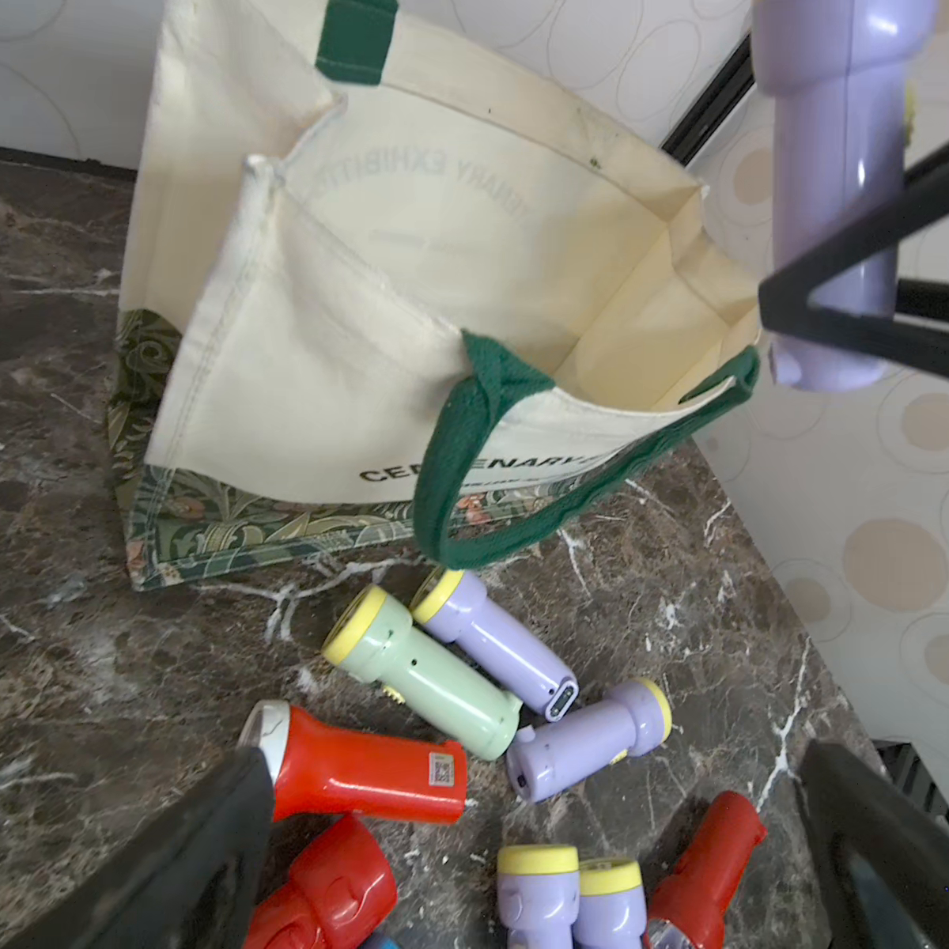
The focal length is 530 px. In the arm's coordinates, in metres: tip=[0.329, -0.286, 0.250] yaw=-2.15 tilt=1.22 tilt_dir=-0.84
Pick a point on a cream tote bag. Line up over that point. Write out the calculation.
Cream tote bag: pixel (518, 318)
Where the gripper would land: (251, 869)
Error right in the image ≈ 0.082 m
Error up in the image ≈ 0.345 m
Image right, in the arm's axes = (cos(yaw), sin(yaw)) = (cos(-2.15), sin(-2.15)) = (-0.547, -0.837)
Image up, in the arm's axes = (-sin(yaw), cos(yaw)) = (0.837, -0.547)
Move = error right * image right + error up * image up = 0.082 * (-0.547, -0.837) + 0.345 * (0.837, -0.547) = (0.244, -0.257) m
Goal = tip + move = (0.329, -0.286) + (0.244, -0.257) = (0.573, -0.543) m
Distance to move = sqrt(0.244^2 + (-0.257)^2) = 0.354 m
Lined up before moving (within 0.02 m)? 0.354 >= 0.02, so no
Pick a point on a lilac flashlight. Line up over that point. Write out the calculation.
Lilac flashlight: pixel (455, 607)
Where the gripper would land: (251, 869)
Error right in the image ≈ 0.072 m
Error up in the image ≈ 0.125 m
Image right, in the arm's axes = (cos(yaw), sin(yaw)) = (cos(-2.15), sin(-2.15)) = (-0.547, -0.837)
Image up, in the arm's axes = (-sin(yaw), cos(yaw)) = (0.837, -0.547)
Move = error right * image right + error up * image up = 0.072 * (-0.547, -0.837) + 0.125 * (0.837, -0.547) = (0.065, -0.129) m
Goal = tip + move = (0.329, -0.286) + (0.065, -0.129) = (0.394, -0.415) m
Distance to move = sqrt(0.065^2 + (-0.129)^2) = 0.144 m
Lined up before moving (within 0.02 m)? 0.144 >= 0.02, so no
